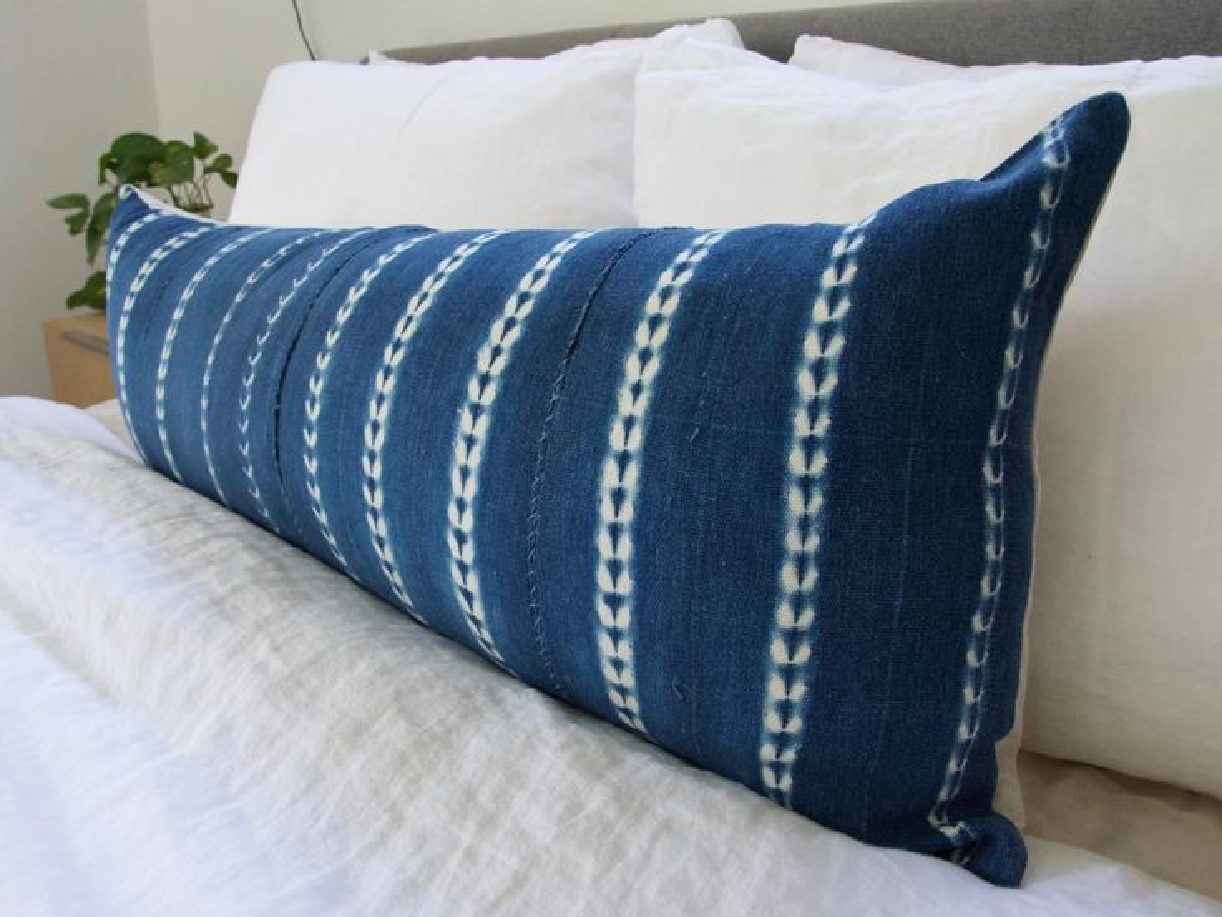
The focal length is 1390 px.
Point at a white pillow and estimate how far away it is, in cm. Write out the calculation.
Pixel: (450, 140)
Edge pixels: (246, 165), (734, 40)
Size in pixels = √((734 - 246)² + (165 - 40)²) = 504 px
Actual size ≈ 58.8 cm
Distance from the camera = focal length · actual size / size in pixels = 1390 · 58.8 / 504 = 162.2 cm
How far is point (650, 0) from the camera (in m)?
1.987
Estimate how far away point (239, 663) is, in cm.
107.7
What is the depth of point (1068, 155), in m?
0.878
